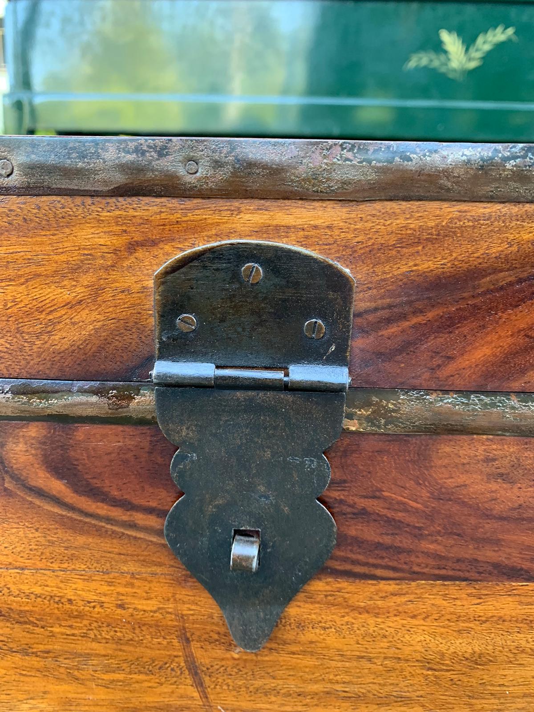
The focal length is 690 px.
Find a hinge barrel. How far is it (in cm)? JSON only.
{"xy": [252, 377], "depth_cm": 20.9}
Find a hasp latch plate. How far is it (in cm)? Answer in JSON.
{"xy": [250, 417], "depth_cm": 21.3}
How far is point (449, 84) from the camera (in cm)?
30.0
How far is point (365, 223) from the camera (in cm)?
21.2
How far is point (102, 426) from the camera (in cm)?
22.8
